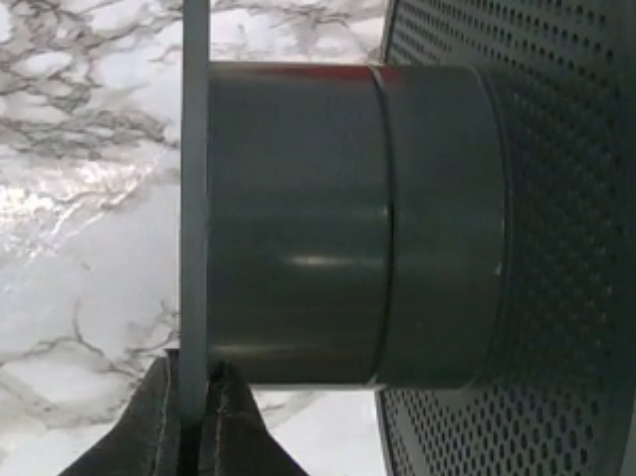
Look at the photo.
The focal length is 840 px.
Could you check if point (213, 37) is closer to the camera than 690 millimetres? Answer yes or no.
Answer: yes
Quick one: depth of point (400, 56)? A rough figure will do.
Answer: around 230 millimetres
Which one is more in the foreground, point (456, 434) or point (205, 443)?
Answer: point (205, 443)
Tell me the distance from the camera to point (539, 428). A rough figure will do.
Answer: around 146 millimetres
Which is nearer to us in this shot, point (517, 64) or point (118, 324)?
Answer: point (517, 64)
